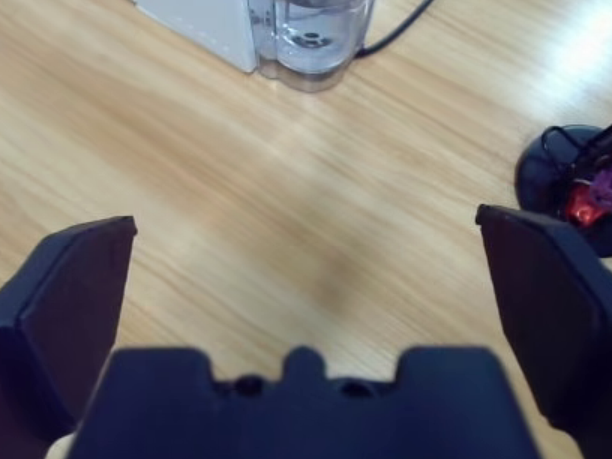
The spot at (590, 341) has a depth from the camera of 7.3 cm.
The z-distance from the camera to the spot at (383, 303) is 32.7 cm.
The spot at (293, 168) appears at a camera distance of 35.9 cm.
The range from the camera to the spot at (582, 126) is 36.5 cm.
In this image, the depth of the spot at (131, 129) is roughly 36.6 cm.
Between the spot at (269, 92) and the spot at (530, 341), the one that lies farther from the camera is the spot at (269, 92).
